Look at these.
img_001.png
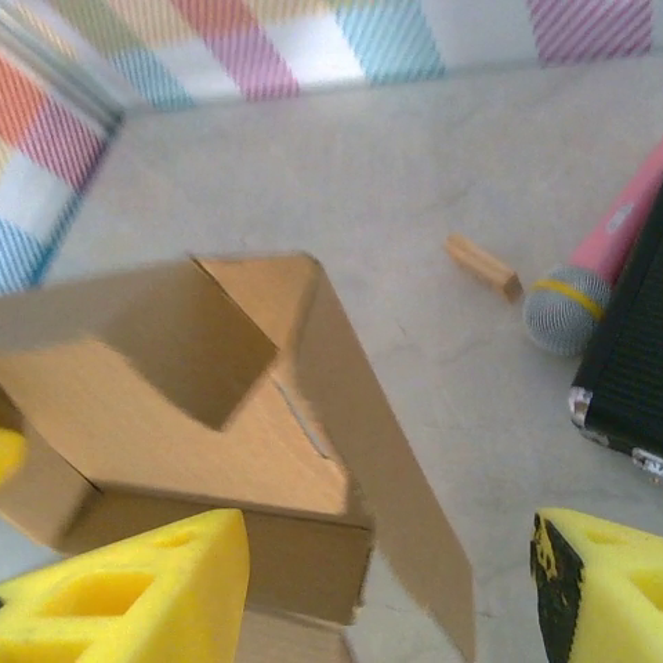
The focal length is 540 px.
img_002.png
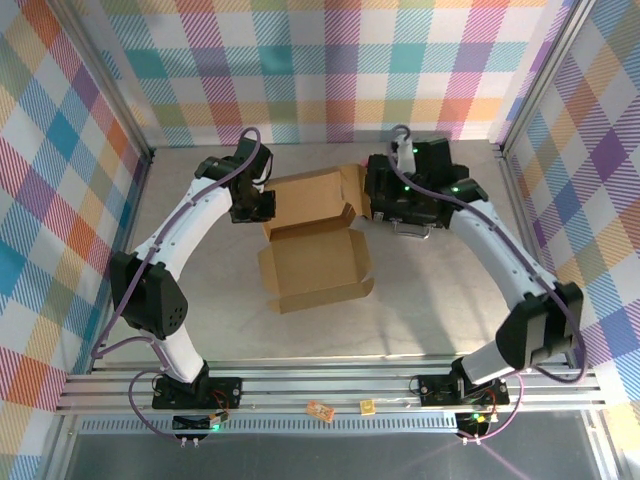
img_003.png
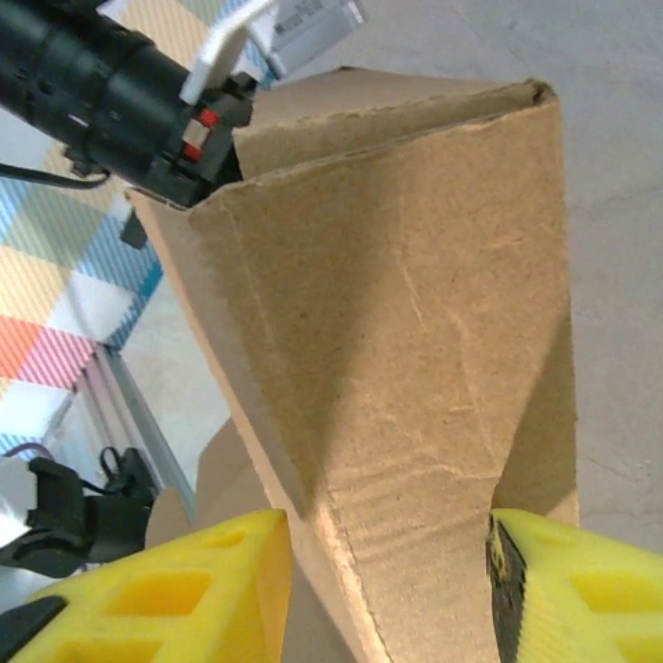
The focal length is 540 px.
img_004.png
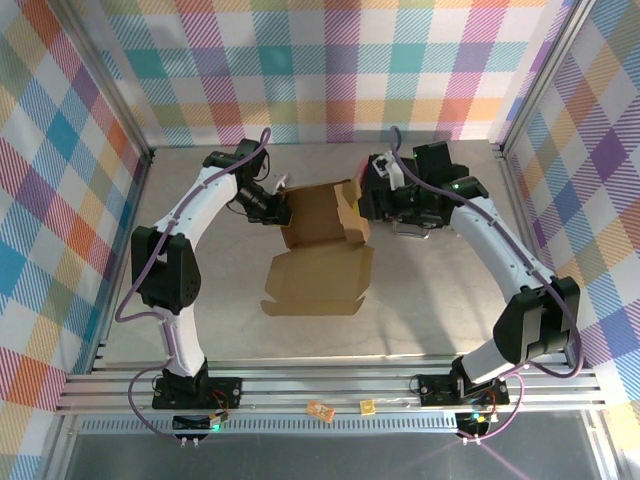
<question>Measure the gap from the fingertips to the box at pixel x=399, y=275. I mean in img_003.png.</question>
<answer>0.046 m</answer>
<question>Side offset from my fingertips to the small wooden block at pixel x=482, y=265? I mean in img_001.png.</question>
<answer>0.069 m right</answer>
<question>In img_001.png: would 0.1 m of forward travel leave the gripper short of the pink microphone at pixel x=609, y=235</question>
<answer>Yes</answer>
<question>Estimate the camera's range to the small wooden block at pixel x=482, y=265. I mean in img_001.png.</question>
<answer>0.376 m</answer>
